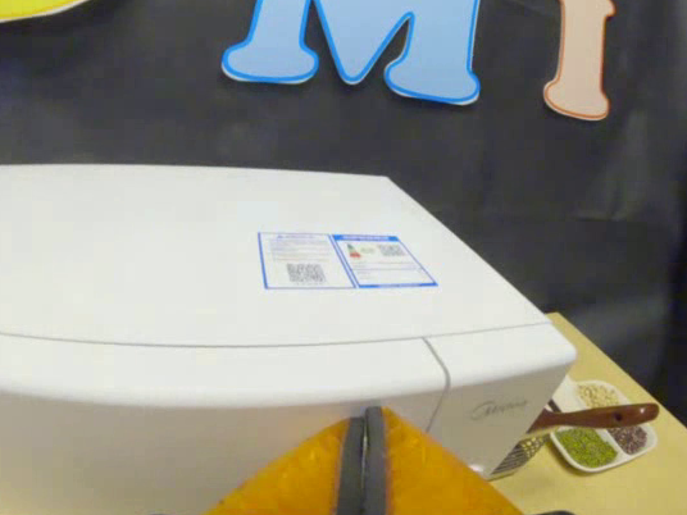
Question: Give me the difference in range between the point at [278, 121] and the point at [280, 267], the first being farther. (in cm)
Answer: 26.9 centimetres

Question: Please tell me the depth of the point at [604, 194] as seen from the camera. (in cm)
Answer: 64.0 centimetres

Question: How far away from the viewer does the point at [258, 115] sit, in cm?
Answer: 46.7 centimetres

